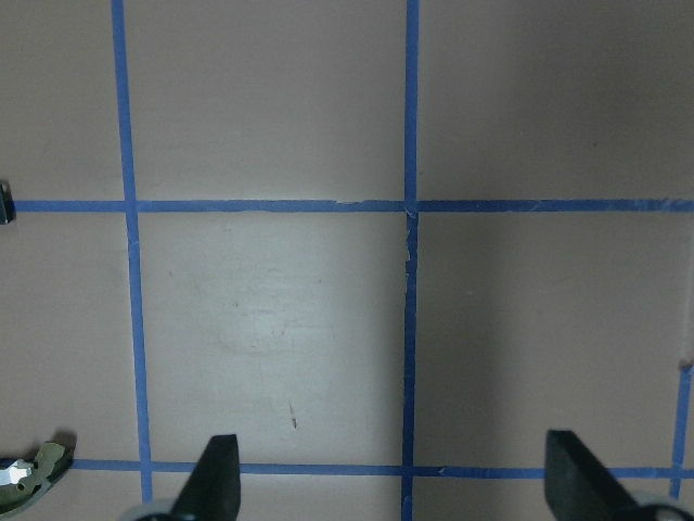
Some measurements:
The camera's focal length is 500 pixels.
Give the depth of the spot at pixel (260,87) relative to the camera. In inches, please. Tell me briefly. About 16.4 inches.
What's the distance from my viewpoint to the spot at pixel (233,459)? In inches, please. Answer in a sentence. The camera is 5.5 inches from the spot at pixel (233,459).
The spot at pixel (217,48) — depth? In inches, please. Answer in a sentence. It's 16.2 inches away.
Give an estimate of the distance between the spot at pixel (217,48) and the spot at pixel (656,305). In inches, please. Tell me briefly. 16.9 inches
How far away does the spot at pixel (467,43) sit from the point where this was shot? In inches, please. Tell me briefly. Depth: 16.0 inches.
What's the length of the vector from the spot at pixel (557,224) to the spot at pixel (467,43)? In inches, please. Answer in a sentence. I'd say 6.5 inches.
Distance from camera to the spot at pixel (656,305): does it exceed 20 inches? no
